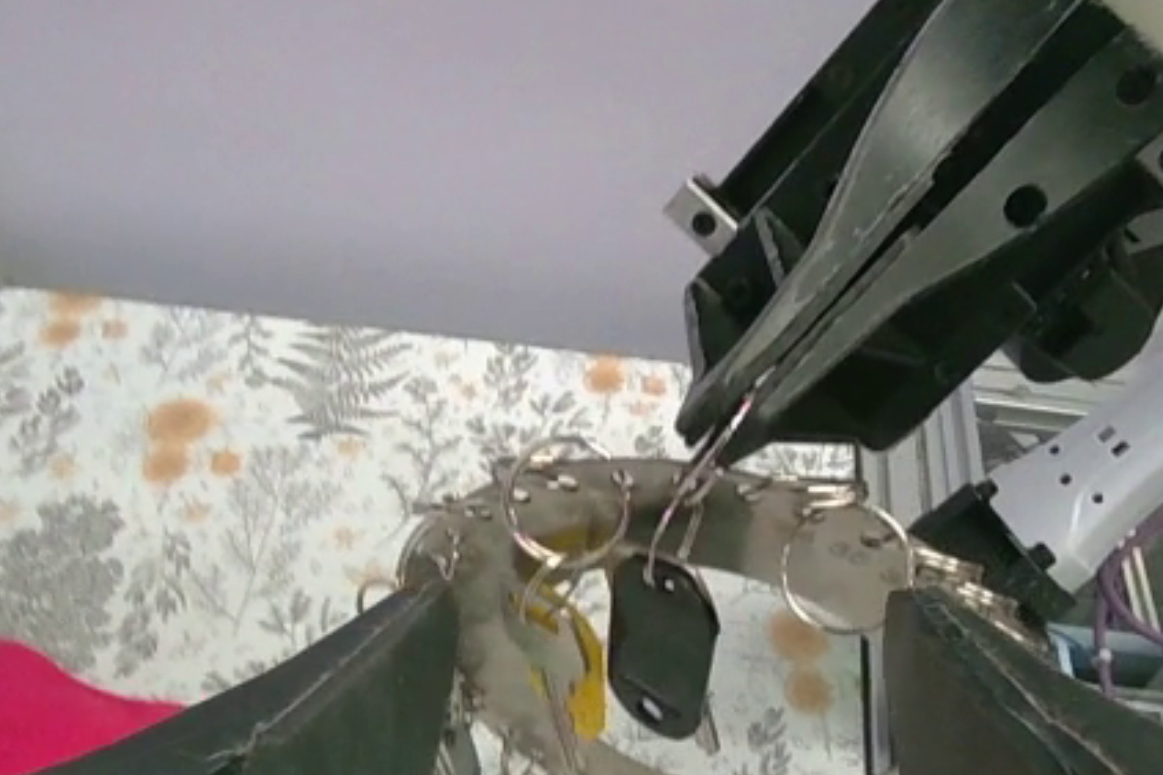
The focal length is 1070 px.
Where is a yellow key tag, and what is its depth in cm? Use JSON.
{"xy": [548, 611], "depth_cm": 17.8}
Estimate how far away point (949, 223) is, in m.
0.197
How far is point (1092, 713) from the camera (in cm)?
9.6
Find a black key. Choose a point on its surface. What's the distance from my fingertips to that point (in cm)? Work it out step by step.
Where the fingertips would meet: at (664, 607), depth: about 14.9 cm
Black key: at (663, 622), depth: about 18.2 cm
Ahead = object depth - fingertip depth = 18.2 - 14.9 = 3.3 cm
Right of the fingertips: about -0.1 cm
Down from the fingertips: about 0.7 cm
Distance = sqrt(ahead^2 + right^2 + down^2) = sqrt(3.3^2 + (-0.1)^2 + 0.7^2) = 3.4 cm
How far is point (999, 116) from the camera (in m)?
0.205
